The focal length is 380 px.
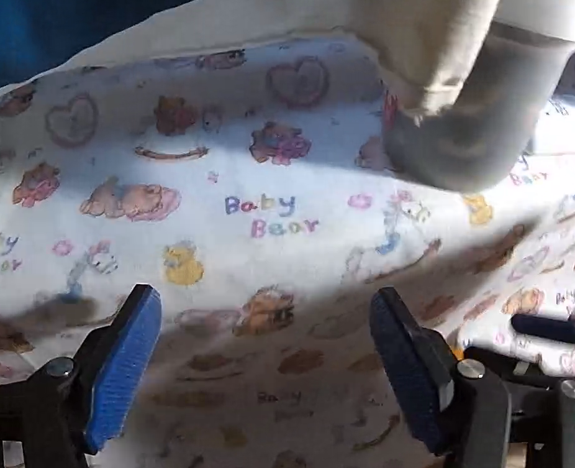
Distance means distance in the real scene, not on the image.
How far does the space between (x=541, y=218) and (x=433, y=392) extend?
0.155 meters

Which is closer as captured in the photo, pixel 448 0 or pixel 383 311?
pixel 448 0

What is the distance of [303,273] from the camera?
0.153 metres

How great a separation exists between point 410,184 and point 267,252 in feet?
0.240

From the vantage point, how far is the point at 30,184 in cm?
17.1

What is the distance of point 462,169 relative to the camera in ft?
0.513

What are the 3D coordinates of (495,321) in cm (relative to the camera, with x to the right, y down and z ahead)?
(16.5, 7.3, 26.7)

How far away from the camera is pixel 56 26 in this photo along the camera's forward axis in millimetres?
95

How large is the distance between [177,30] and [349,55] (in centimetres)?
11.6

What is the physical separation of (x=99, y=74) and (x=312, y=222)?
151 mm

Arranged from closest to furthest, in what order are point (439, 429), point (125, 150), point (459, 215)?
point (439, 429) → point (459, 215) → point (125, 150)

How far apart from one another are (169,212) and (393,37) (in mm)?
113

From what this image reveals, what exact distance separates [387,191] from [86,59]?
137mm

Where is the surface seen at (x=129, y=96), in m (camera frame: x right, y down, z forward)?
(-0.088, -0.075, 0.189)

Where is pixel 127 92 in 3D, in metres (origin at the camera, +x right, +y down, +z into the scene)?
(-0.089, -0.077, 0.189)

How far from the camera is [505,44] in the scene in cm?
10.2

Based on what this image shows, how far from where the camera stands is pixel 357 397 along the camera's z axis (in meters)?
0.246

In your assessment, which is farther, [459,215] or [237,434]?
[237,434]

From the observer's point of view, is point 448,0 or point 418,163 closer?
point 448,0

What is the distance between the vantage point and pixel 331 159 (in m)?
0.179

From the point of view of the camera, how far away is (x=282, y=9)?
13.5 cm

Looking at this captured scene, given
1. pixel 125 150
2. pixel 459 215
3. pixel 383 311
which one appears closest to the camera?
pixel 383 311

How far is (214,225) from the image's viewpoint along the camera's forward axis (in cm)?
15.4
